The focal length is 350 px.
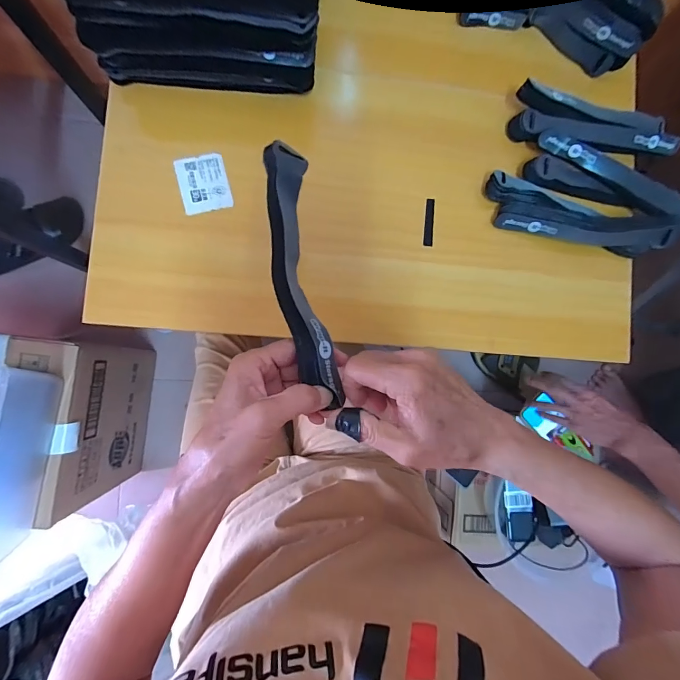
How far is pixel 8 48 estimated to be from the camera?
78.7cm

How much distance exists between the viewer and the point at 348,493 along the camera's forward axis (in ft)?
1.241

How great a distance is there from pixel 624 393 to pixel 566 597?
0.531m

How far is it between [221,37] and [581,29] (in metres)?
0.392

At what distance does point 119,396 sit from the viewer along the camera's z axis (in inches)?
27.39

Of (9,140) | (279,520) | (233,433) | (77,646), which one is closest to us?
(233,433)

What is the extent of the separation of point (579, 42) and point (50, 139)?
1.157 metres

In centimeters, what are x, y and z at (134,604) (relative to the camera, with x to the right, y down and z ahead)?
(-13.9, 18.1, 24.2)

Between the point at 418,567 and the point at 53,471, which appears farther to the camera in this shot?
the point at 53,471

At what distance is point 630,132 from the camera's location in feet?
1.302

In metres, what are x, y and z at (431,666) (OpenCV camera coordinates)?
(0.050, 0.177, 0.188)

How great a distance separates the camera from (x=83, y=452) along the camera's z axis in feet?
1.966

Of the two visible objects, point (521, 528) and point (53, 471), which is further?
point (521, 528)

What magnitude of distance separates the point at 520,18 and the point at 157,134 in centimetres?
44.0

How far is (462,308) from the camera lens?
0.398m

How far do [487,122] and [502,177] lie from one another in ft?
0.283

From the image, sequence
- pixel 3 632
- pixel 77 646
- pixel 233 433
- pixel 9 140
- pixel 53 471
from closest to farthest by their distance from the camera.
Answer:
pixel 233 433, pixel 77 646, pixel 53 471, pixel 3 632, pixel 9 140

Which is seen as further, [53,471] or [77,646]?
[53,471]

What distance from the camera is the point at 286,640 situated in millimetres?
204

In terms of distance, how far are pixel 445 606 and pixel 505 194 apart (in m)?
0.389

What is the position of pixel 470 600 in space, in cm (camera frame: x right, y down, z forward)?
(9.4, 18.8, 25.0)

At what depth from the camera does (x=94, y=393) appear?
61.3 cm

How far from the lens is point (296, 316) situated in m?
0.251
